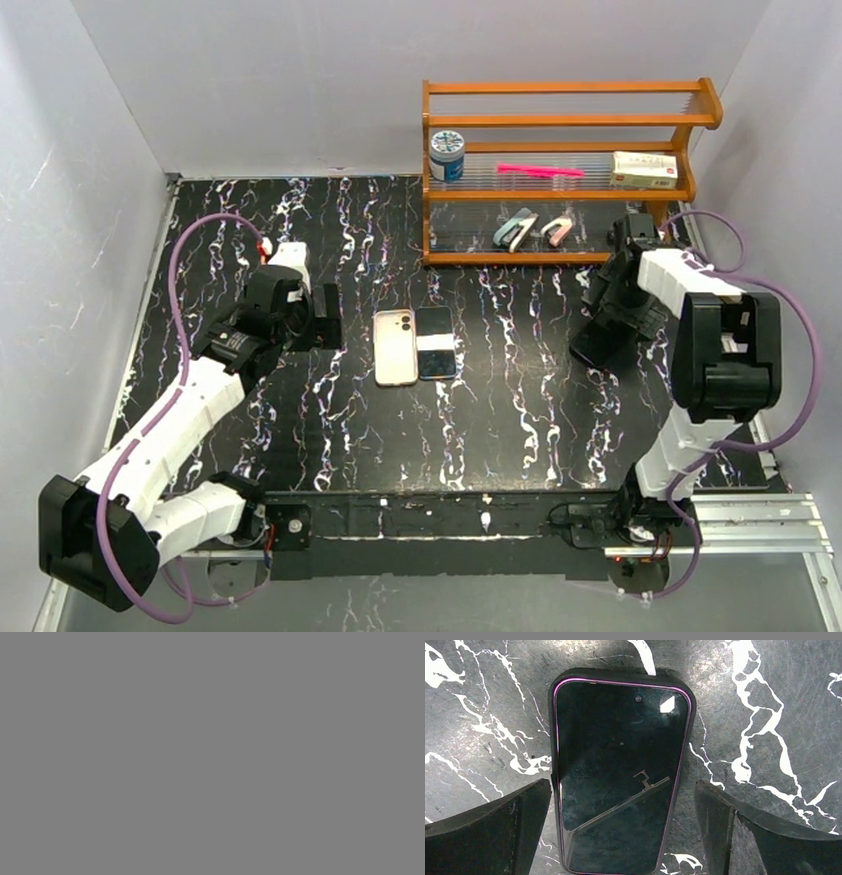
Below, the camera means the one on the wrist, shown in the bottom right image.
**Question:** How far does the hand need to go straight ahead to be even with the black phone case @ 619,675?
**Answer:** Close to 30 millimetres.

**Question:** fingertips—the dark phone @ 619,776 distance?
**Answer:** About 5 millimetres straight-line.

**Question:** Check whether the end effector's approach axis comes within 20 millimetres of the black phone case @ 619,675. True or false?
**Answer:** False

